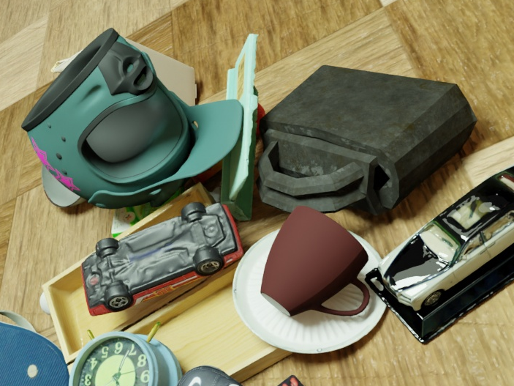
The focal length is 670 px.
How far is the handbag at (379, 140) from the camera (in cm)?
74.1
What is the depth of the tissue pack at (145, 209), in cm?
92.3
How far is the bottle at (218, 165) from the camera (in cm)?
92.1
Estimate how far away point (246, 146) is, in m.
0.78
